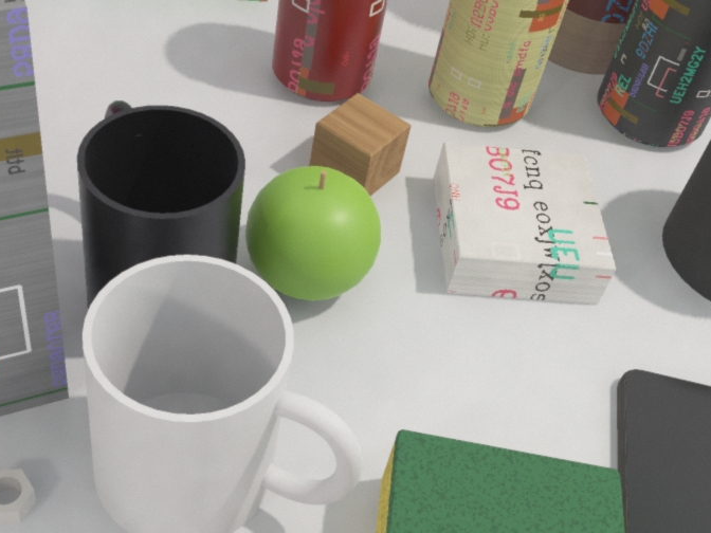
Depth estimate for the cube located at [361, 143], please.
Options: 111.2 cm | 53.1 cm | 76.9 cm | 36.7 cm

53.1 cm

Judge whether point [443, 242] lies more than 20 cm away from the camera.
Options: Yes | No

Yes

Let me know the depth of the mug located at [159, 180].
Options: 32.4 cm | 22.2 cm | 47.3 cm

47.3 cm

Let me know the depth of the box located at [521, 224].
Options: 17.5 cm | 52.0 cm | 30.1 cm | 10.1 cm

52.0 cm

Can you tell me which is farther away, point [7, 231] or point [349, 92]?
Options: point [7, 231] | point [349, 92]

point [349, 92]

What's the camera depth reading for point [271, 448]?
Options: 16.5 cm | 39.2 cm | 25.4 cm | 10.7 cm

39.2 cm

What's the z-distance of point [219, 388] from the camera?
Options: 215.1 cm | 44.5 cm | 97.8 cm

44.5 cm

